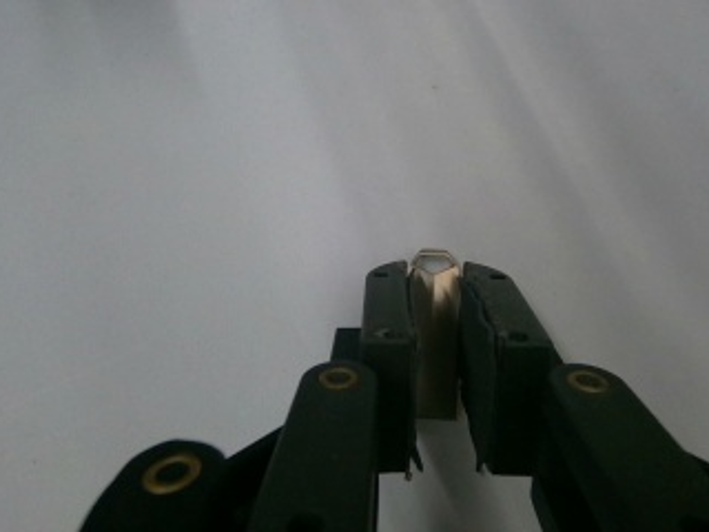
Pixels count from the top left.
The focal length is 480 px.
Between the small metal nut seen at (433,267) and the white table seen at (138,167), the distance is 8.6 cm.
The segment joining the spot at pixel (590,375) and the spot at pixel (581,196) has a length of 6.6 cm.
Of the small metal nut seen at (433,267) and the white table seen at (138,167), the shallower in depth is the small metal nut.
